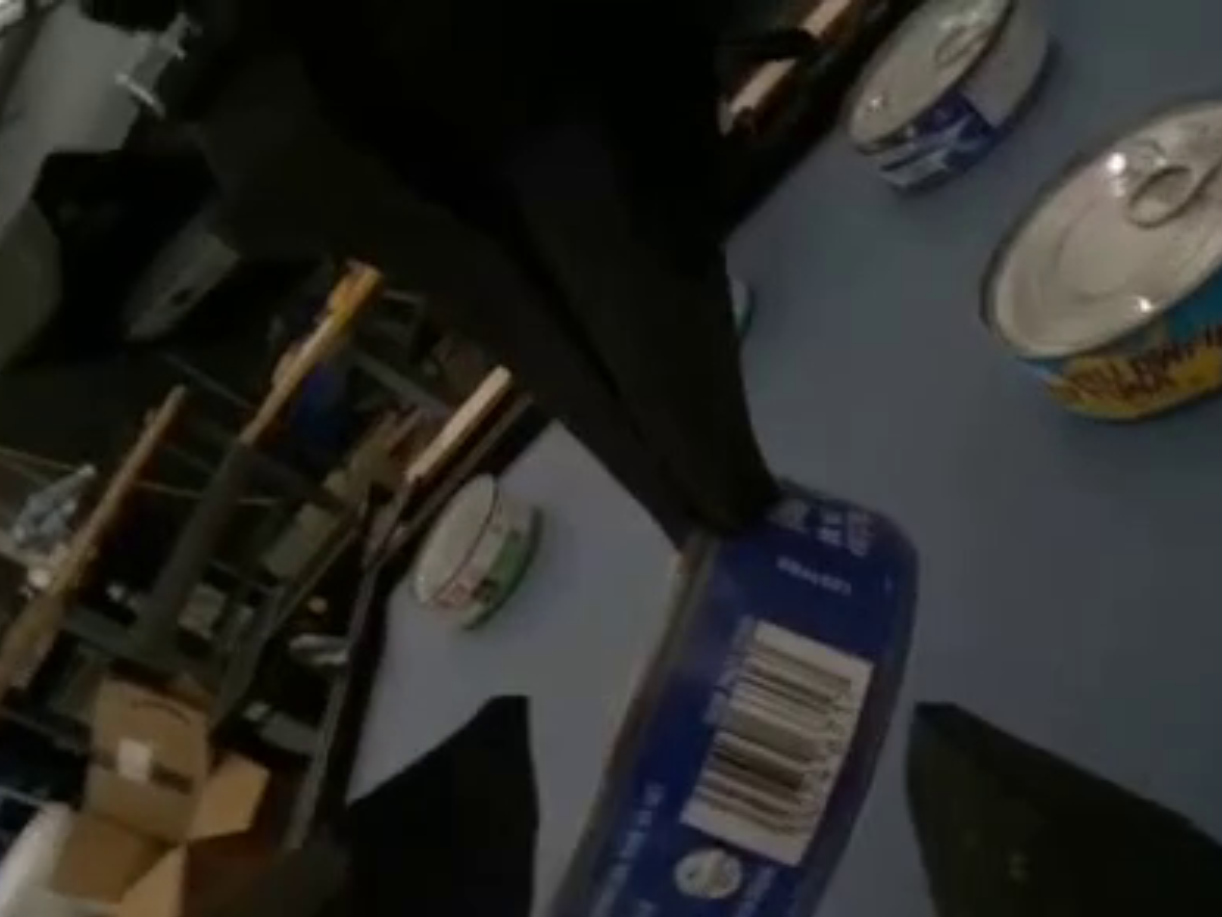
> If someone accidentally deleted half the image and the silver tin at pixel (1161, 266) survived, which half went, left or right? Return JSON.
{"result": "left"}
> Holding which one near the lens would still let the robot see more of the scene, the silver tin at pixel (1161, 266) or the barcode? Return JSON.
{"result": "the barcode"}
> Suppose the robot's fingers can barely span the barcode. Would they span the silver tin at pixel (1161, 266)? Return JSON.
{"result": "no"}
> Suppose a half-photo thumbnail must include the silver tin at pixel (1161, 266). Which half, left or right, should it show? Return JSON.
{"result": "right"}
